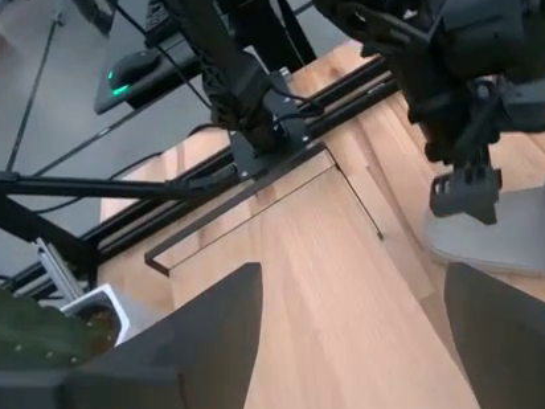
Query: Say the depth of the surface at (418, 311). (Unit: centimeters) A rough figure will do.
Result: 29 centimeters
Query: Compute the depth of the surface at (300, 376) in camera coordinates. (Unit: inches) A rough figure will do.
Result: 12 inches
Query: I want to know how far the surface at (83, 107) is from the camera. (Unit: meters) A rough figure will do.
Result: 3.35 meters
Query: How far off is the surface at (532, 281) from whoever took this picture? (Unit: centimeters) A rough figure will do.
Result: 40 centimeters
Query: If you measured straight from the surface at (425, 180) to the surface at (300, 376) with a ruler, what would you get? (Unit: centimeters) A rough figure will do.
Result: 31 centimeters
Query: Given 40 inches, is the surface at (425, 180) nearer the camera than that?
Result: yes
